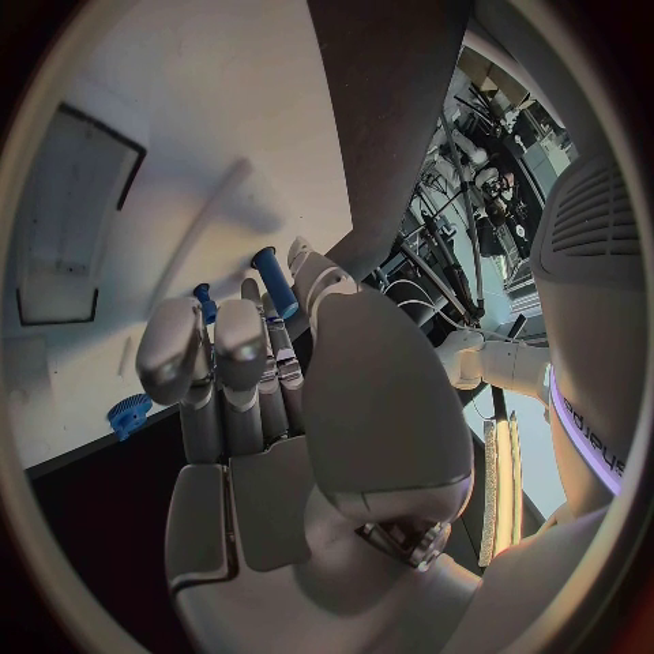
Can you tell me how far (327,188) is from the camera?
0.13 meters

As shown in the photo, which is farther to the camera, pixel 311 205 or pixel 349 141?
pixel 311 205

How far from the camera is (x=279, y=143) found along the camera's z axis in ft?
0.25

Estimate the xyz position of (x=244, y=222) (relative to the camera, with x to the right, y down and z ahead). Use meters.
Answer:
(-0.049, -0.052, 0.104)

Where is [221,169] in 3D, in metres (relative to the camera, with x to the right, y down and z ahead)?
(-0.047, -0.059, 0.067)

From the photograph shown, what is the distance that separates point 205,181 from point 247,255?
6.4cm

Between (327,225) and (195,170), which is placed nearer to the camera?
(195,170)

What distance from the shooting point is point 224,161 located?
0.213ft

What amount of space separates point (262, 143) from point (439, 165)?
272.1 centimetres

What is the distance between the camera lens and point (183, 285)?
0.10 meters

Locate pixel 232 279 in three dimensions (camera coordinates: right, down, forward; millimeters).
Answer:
(-72, -30, 136)

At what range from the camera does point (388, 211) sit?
0.863 feet

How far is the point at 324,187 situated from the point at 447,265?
0.68 metres

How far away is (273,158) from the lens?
82 mm

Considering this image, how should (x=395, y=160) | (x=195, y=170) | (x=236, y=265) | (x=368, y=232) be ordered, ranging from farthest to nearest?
(x=368, y=232), (x=395, y=160), (x=236, y=265), (x=195, y=170)

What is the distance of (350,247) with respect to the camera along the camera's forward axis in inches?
11.14

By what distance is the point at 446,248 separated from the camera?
1.767 ft

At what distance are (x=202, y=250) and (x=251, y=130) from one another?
61mm

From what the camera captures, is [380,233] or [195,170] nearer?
[195,170]

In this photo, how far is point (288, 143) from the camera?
8.0 centimetres

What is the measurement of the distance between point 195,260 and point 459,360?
0.53 meters

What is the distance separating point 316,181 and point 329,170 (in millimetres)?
12

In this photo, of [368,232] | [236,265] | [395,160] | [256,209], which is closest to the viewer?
[256,209]
